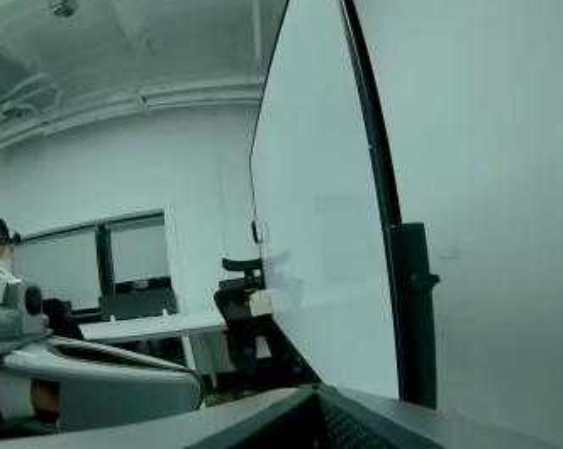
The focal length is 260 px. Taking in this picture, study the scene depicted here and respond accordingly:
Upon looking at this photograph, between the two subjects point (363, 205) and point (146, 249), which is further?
point (146, 249)

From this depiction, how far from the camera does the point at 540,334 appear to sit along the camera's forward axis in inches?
16.96

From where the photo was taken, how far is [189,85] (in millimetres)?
2270

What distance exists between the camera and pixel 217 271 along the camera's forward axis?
2429 mm

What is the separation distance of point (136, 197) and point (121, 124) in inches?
34.15

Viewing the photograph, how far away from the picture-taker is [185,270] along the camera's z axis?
7.850 ft

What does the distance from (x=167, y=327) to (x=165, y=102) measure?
2.077 metres

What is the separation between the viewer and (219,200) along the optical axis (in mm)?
2549

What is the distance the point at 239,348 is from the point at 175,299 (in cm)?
94.2

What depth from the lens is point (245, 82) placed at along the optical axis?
238.1 centimetres

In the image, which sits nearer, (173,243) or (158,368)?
(158,368)

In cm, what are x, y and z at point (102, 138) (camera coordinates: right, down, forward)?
(-196.3, -97.8, 255.1)

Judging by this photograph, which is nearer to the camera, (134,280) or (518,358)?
(518,358)

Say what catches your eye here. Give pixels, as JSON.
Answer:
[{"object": "whiteboard", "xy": [321, 217]}]

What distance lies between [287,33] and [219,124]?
2.329 m

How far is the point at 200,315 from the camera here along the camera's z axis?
81.12 inches

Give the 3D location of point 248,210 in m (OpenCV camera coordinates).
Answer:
(-0.328, -0.136, 2.563)

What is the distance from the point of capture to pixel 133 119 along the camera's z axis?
8.499 feet
